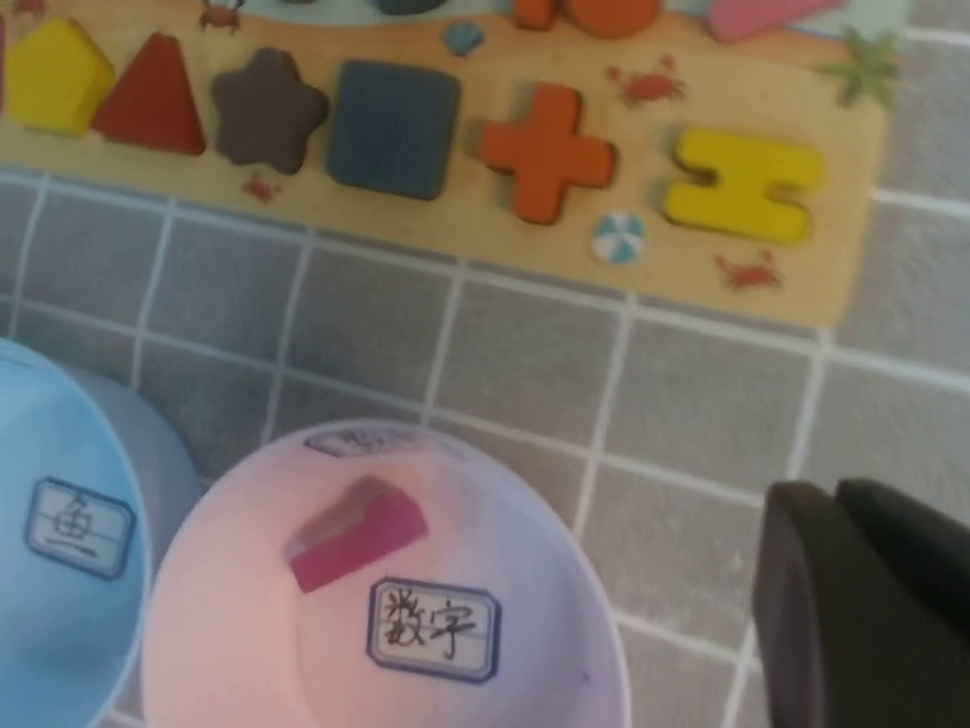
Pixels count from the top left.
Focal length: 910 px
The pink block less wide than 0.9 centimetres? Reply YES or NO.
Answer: NO
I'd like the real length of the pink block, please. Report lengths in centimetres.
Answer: About 4.1 centimetres
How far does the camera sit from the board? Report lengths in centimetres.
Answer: About 25.5 centimetres
